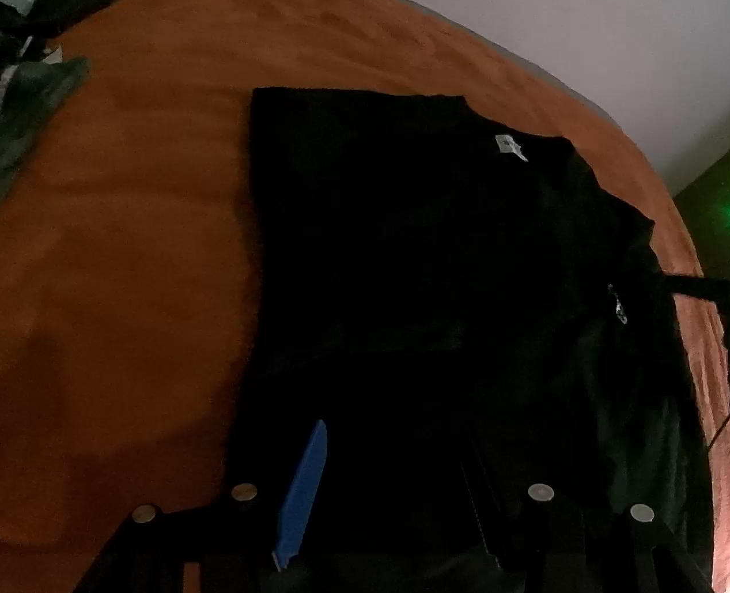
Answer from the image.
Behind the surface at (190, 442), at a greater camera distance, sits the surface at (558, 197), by 15.7 cm.
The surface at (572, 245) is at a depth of 27.4 cm.
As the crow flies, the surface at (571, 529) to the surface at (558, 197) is 31.1 cm.
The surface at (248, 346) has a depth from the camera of 16.5 cm.
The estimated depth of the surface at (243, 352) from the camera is 16.3 cm.
